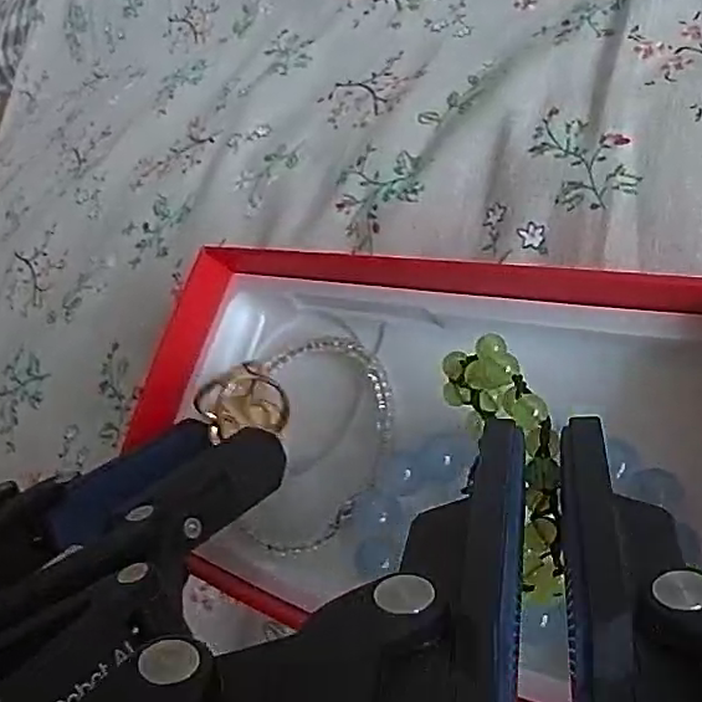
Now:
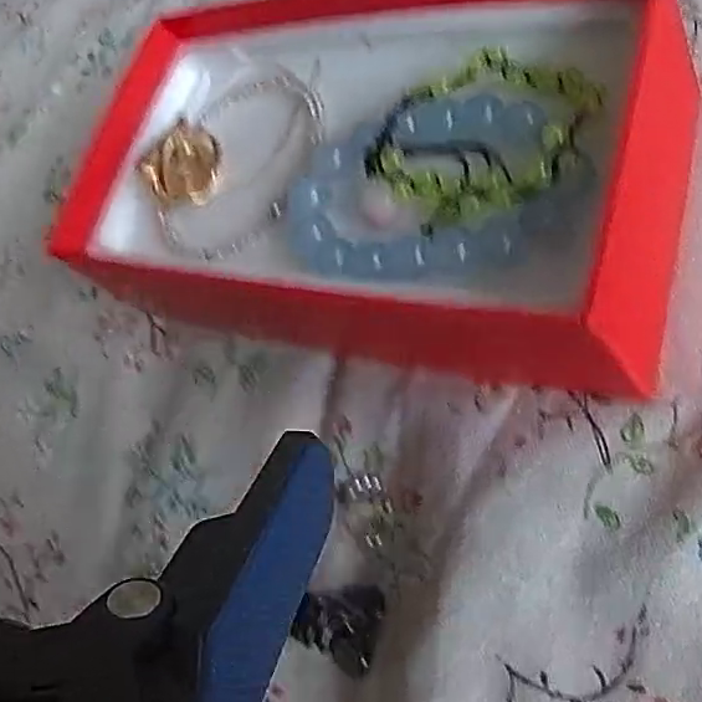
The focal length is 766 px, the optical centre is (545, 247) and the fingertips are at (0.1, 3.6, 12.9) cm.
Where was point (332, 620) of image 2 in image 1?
out of view
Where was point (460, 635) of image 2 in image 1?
out of view
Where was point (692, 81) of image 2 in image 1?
out of view
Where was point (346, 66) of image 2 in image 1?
[414, 342]
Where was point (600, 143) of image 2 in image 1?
out of view
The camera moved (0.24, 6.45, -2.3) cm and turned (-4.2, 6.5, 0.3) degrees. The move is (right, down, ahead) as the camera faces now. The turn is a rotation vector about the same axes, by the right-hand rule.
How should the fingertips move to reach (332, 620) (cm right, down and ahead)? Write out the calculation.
In image 1: out of view, so can't triangulate
Depth by eye: about 18.4 cm
Right of the camera: about -5.8 cm
Down from the camera: about 10.1 cm
From the fingertips = (right, down, depth) - fingertips = (-5.8, 10.1, 18.4) - (0.1, 3.6, 12.9) = (-5.9, 6.5, 5.5) cm
Between the fingers? no
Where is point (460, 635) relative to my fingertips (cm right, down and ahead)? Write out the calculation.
In image 1: out of view, so can't triangulate
Depth by eye: about 16.5 cm
Right of the camera: about -2.0 cm
Down from the camera: about 9.2 cm
From the fingertips = (right, down, depth) - fingertips = (-2.0, 9.2, 16.5) - (0.1, 3.6, 12.9) = (-2.1, 5.6, 3.6) cm
Between the fingers? no
